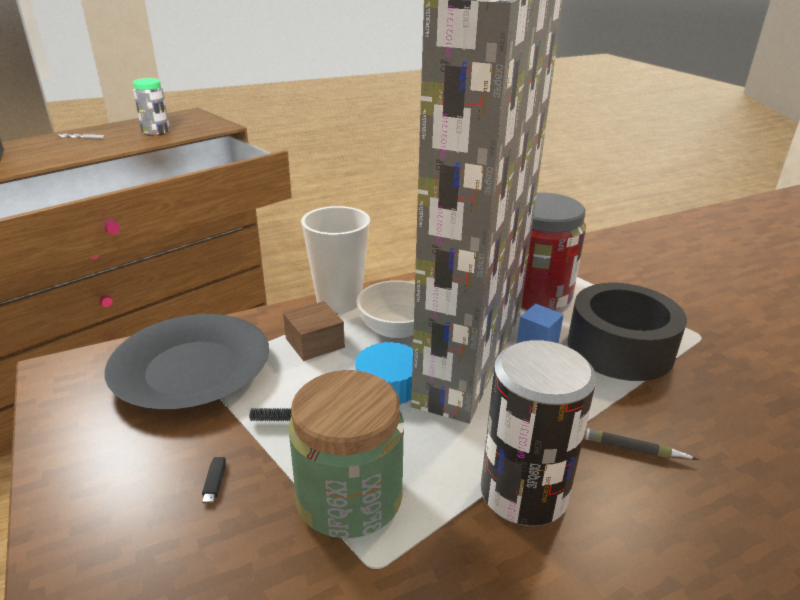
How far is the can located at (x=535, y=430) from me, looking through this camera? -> 0.395 m
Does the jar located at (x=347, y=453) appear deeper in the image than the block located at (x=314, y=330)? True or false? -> false
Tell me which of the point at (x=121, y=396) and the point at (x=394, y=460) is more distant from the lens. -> the point at (x=121, y=396)
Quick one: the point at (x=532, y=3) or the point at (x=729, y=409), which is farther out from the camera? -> the point at (x=729, y=409)
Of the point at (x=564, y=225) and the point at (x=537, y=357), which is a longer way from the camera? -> the point at (x=564, y=225)
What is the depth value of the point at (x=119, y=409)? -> 0.549 m
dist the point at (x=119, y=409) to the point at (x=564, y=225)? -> 0.461 m
